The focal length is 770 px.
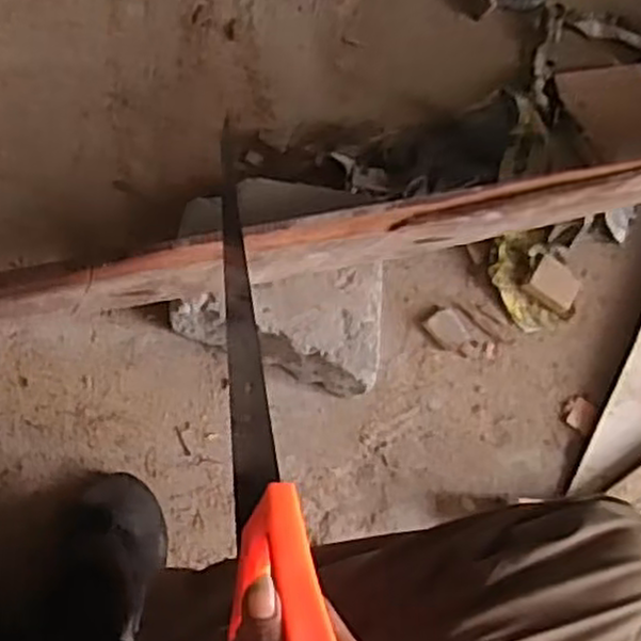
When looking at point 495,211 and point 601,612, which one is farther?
point 495,211

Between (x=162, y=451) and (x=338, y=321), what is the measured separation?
0.212 metres

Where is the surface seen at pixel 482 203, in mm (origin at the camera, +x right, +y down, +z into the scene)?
(126, -93, 701)

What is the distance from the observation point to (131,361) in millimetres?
751

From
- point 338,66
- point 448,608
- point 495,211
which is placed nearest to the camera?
point 448,608

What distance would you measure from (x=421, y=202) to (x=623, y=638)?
1.161 ft

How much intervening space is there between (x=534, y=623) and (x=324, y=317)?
35.2cm

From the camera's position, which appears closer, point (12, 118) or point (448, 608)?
point (448, 608)

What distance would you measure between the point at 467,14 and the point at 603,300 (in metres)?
0.353

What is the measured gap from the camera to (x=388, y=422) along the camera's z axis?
828mm

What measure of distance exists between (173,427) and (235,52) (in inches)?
16.23

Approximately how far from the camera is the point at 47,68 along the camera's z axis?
0.790 m

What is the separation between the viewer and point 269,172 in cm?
82.7

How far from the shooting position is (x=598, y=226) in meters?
0.957

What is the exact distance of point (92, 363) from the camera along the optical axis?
2.412 feet

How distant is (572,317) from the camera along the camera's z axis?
0.917 meters

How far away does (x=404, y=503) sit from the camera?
815 millimetres

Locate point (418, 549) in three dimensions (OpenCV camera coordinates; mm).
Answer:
(65, 163, 551)

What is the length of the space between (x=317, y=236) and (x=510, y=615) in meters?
0.320

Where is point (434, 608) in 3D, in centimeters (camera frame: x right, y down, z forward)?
(7.1, 18.9, 50.9)

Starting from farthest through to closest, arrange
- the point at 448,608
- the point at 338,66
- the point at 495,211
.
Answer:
1. the point at 338,66
2. the point at 495,211
3. the point at 448,608

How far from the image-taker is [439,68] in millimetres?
929
